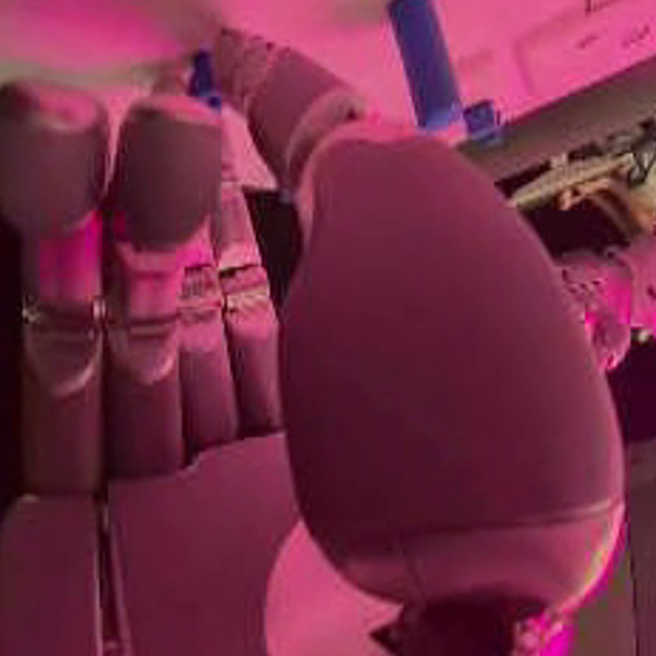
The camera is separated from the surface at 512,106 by 264 mm.
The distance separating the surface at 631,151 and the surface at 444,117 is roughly 1793 mm.
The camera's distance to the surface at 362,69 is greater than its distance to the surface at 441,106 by 49 mm.
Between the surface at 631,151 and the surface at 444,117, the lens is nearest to the surface at 444,117.
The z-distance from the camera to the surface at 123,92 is 114 mm.
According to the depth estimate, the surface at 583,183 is 1503 mm from the camera.
